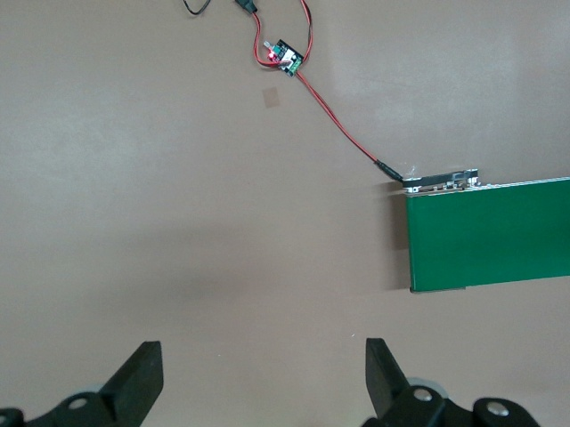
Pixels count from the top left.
Order pixel (454, 271) and pixel (278, 341) by distance to the camera: which is closest?
A: pixel (454, 271)
B: pixel (278, 341)
Answer:
A
which one closer to camera, pixel (449, 80) or pixel (385, 349)?
A: pixel (385, 349)
B: pixel (449, 80)
Answer:
A
How far is pixel (437, 320) to pixel (449, 80)?
A: 40.6 cm
B: 73.8 cm
Answer:
A
